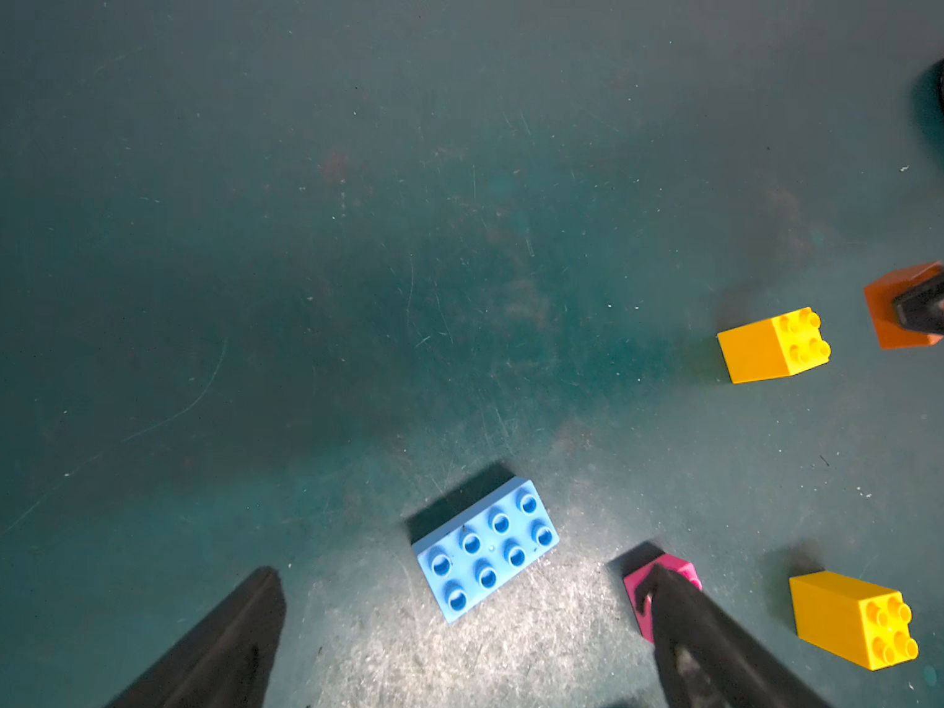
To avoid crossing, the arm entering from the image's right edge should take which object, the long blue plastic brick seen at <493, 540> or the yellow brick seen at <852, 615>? the yellow brick
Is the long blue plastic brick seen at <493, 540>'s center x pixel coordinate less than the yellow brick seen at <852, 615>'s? yes
